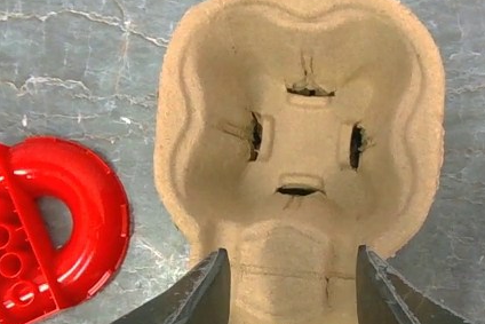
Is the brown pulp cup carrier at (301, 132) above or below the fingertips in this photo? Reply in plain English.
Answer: The brown pulp cup carrier at (301, 132) appears above the fingertips in the photo.
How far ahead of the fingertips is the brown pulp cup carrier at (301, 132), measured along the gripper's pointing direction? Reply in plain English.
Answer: The brown pulp cup carrier at (301, 132) lies ahead of the gripper tips, along the gripper axis, by 8.5 cm.
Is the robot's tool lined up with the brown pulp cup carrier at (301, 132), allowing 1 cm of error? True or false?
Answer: False
